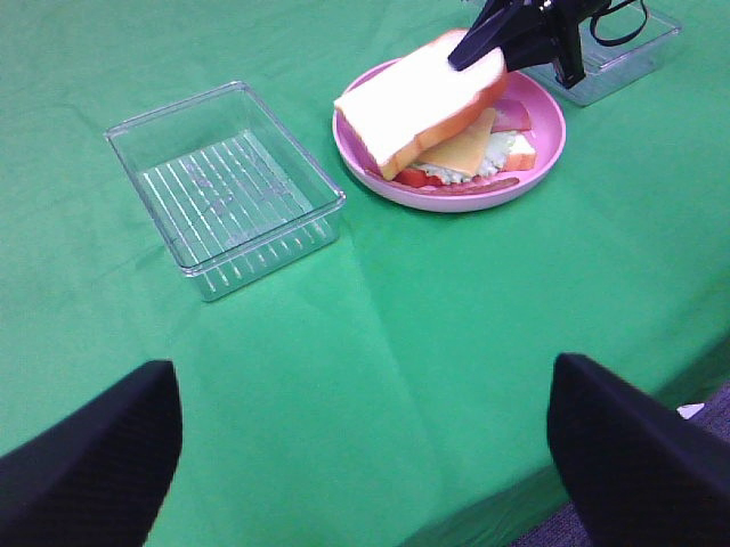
[request] Work out whether pixel (171, 95) or pixel (512, 176) is the more distant one.
[reply] Pixel (171, 95).
[request] what is distance of pixel (529, 465) to the camera
[reply] 0.35 metres.
[request] Can you see the plate?
[reply] Yes.
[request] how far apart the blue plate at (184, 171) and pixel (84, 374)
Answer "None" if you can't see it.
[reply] None
